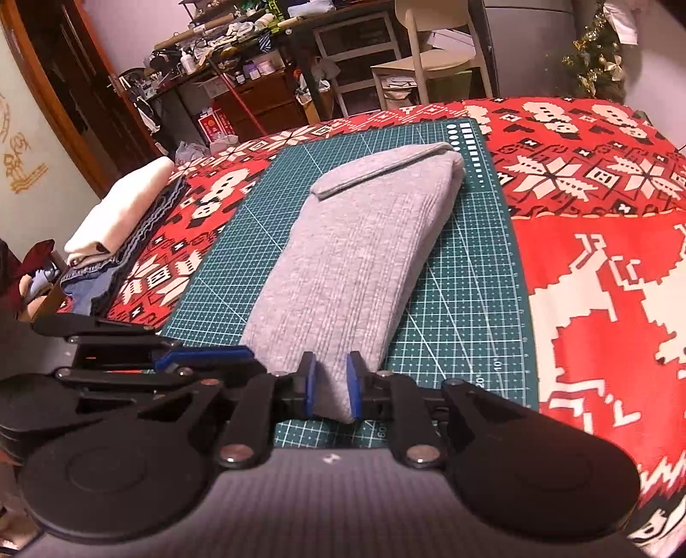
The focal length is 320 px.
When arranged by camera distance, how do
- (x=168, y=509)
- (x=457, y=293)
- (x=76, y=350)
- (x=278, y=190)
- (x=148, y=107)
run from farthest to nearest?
1. (x=148, y=107)
2. (x=278, y=190)
3. (x=457, y=293)
4. (x=76, y=350)
5. (x=168, y=509)

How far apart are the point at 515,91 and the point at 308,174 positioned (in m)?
1.535

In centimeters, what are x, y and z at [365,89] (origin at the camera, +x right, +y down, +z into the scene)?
(22.1, -120.3, 170.9)

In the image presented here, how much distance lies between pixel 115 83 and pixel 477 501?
2.425 metres

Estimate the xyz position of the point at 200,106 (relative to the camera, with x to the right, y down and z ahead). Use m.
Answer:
(-1.011, -1.376, 2.058)

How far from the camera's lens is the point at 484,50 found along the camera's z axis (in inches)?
44.00

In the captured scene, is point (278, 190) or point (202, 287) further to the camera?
point (278, 190)

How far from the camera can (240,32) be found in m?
1.347

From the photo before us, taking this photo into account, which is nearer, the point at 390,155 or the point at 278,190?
the point at 390,155

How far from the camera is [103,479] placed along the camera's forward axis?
0.123 ft

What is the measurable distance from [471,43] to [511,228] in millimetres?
1544

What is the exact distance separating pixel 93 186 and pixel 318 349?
2017 millimetres

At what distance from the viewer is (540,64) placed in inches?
41.00

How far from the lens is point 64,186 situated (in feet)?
4.149

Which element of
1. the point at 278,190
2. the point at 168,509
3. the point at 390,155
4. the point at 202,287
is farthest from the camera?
the point at 278,190

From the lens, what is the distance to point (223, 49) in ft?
4.611

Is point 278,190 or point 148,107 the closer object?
point 278,190

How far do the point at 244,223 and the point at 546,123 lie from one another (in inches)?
16.19

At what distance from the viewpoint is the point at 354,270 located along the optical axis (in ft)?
0.608

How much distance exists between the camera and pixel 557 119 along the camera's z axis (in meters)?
0.310

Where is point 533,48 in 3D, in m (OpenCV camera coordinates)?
(1.000, -1.150, 0.994)

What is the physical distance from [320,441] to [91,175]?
6.653ft

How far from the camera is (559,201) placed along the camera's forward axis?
0.218 m
